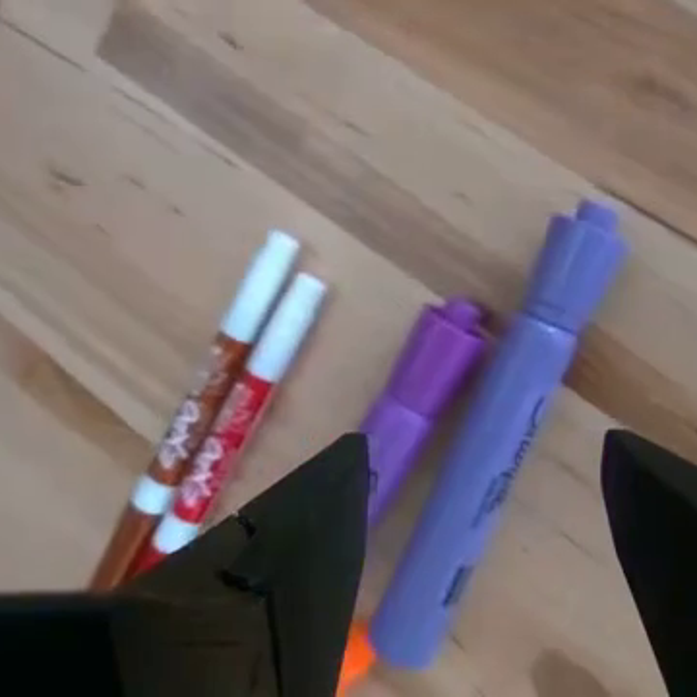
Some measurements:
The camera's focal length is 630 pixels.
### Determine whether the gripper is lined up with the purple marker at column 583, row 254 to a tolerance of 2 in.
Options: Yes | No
Yes

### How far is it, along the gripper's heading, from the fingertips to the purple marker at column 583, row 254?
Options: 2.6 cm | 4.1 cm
4.1 cm

